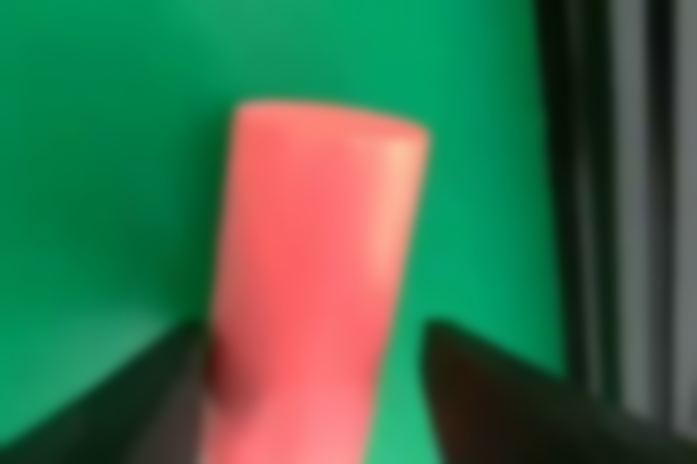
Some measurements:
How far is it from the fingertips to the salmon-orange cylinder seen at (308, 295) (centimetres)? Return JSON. {"estimate_cm": 2.0}
